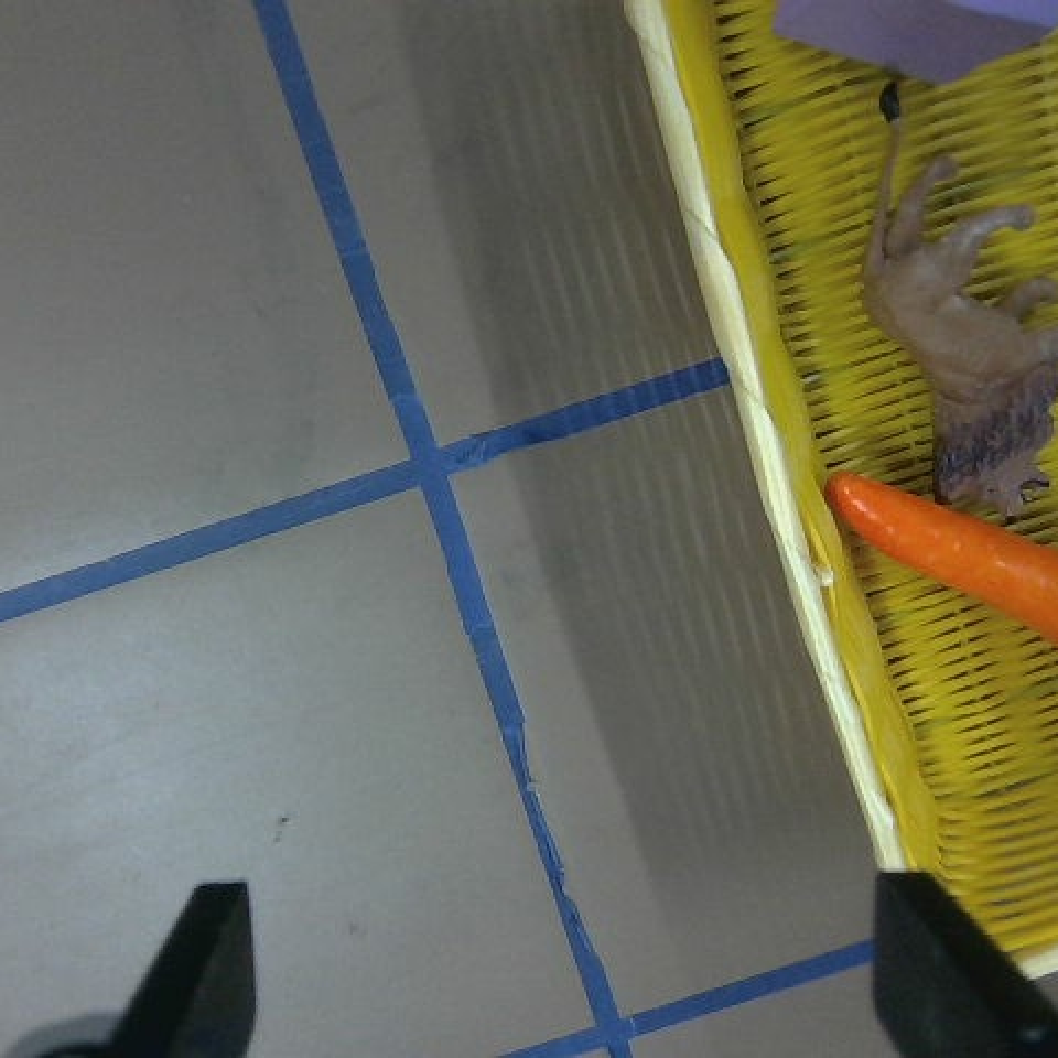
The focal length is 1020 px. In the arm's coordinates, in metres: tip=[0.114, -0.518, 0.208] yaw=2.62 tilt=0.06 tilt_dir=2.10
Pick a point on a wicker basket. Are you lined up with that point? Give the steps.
Wicker basket: at (1017, 776)
Going straight down, the gripper lands at: (486, 617)
Error right in the picture ≈ 0.191 m
Error up in the picture ≈ -0.064 m
Picture right, in the arm's axes = (cos(yaw), sin(yaw)) = (cos(2.62), sin(2.62)) = (-0.867, 0.498)
Picture up, in the arm's axes = (-sin(yaw), cos(yaw)) = (-0.498, -0.867)
Move = error right × picture right + error up × picture up = 0.191 × (-0.867, 0.498) + (-0.064) × (-0.498, -0.867) = (-0.134, 0.151) m
Target = tip + move = (0.114, -0.518) + (-0.134, 0.151) = (-0.020, -0.367) m
Length of the move = √((-0.134)² + 0.151²) = 0.202 m
Lined up (within 0.02 m)? 0.202 ≥ 0.02, so no
